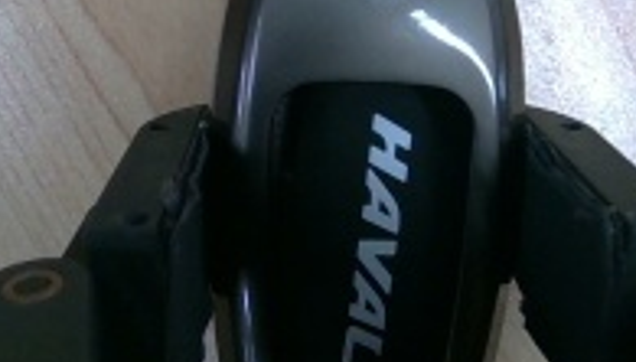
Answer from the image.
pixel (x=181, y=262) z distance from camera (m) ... 0.074
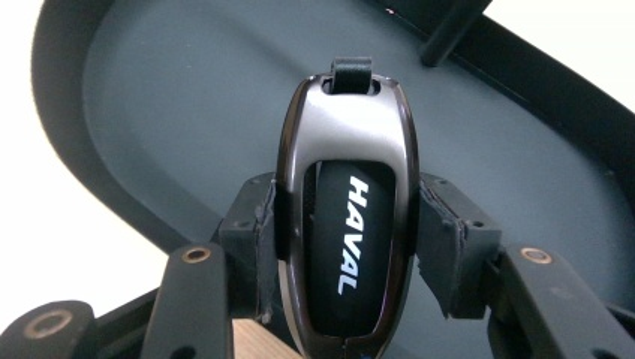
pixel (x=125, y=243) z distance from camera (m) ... 0.150
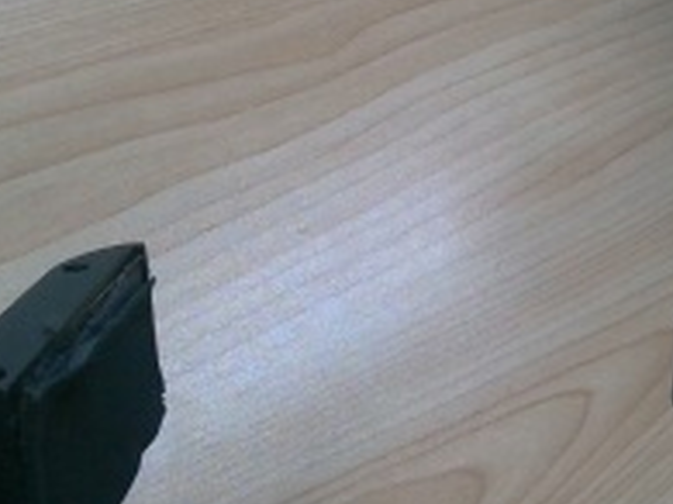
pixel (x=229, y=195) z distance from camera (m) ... 0.193
